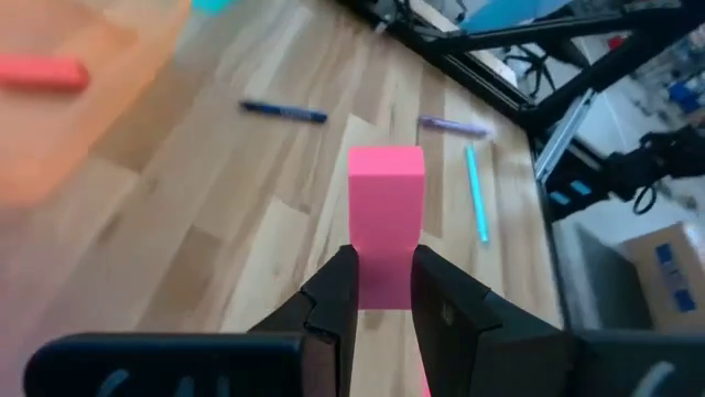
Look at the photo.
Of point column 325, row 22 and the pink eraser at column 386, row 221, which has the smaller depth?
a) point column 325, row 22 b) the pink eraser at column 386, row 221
b
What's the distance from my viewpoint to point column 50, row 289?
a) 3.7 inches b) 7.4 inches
b
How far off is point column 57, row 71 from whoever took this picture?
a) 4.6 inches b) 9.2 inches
b
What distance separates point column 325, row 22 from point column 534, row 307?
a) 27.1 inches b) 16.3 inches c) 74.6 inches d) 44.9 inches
b
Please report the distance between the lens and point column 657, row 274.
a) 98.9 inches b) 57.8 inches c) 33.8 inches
a
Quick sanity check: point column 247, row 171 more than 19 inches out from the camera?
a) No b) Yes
a
